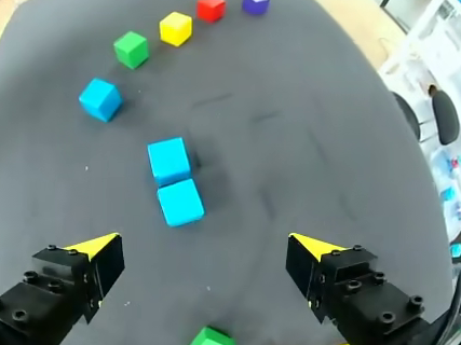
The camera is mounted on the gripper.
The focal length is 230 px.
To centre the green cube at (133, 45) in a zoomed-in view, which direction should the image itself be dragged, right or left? right
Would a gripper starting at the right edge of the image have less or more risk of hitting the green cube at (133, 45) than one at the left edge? less
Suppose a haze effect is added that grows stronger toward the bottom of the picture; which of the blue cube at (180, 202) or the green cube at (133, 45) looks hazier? the blue cube
